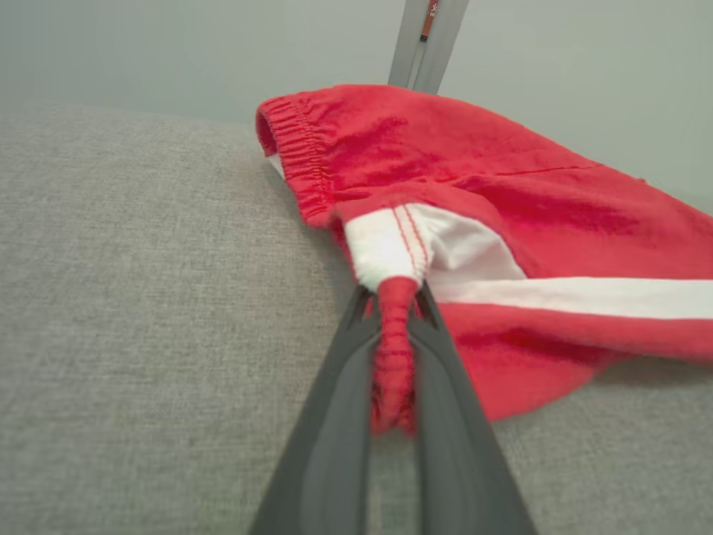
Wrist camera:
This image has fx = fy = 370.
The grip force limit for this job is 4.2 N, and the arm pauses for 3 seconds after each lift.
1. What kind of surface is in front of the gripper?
A grey, fabric-like surface
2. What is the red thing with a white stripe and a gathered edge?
It looks like a piece of clothing, with an elastic cuff or band at one end.
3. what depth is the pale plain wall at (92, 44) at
Approximately 45.0 centimeters
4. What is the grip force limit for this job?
The grip force limit is 4.2 N.
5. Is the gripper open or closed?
The gripper looks closed, or nearly so, with its fingers pinching some fabric.
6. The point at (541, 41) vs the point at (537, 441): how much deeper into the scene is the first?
Approximately 36.1 centimeters
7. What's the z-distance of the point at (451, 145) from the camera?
Approximately 18.2 centimeters
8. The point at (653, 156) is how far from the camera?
Approximately 63.6 centimeters
